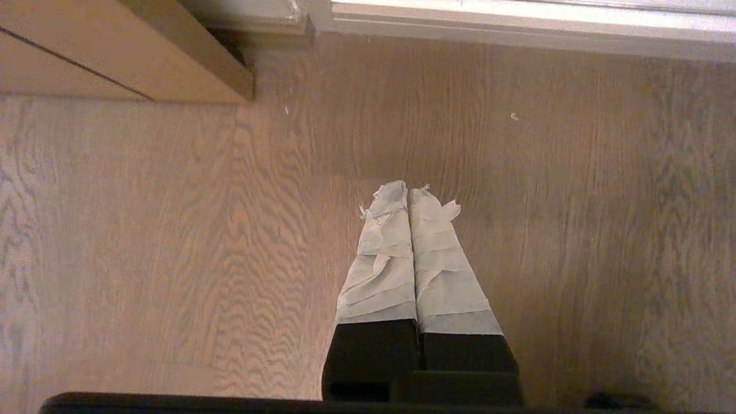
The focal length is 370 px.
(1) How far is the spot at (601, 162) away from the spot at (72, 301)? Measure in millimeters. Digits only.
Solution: 854
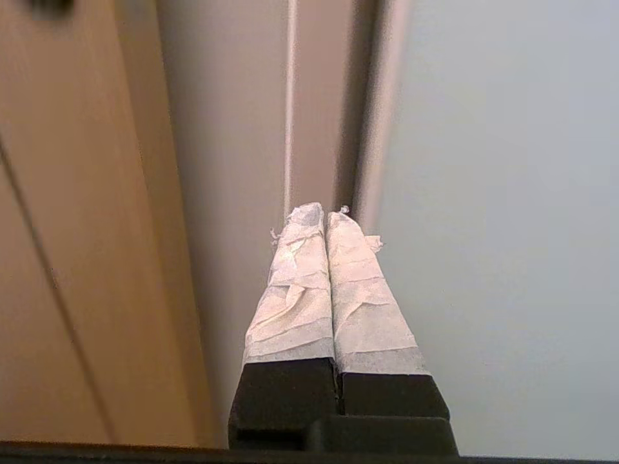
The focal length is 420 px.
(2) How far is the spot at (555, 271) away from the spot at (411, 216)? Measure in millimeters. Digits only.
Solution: 133
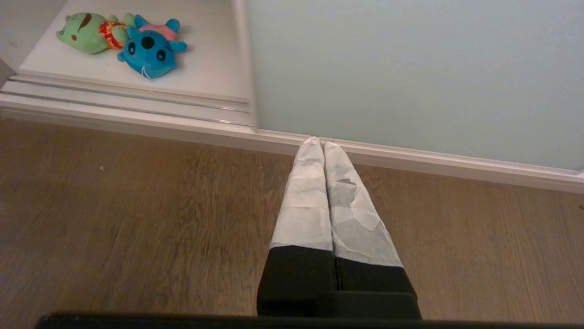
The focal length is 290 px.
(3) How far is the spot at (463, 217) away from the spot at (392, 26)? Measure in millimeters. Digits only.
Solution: 533
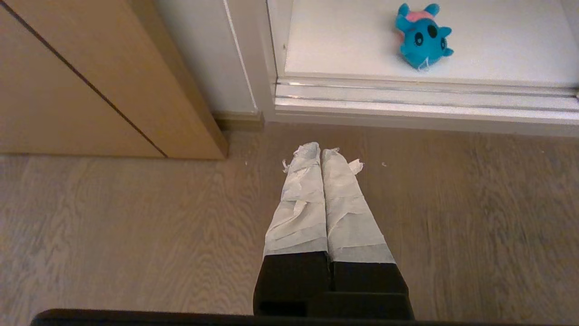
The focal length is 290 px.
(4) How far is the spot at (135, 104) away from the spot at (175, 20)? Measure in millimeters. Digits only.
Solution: 164
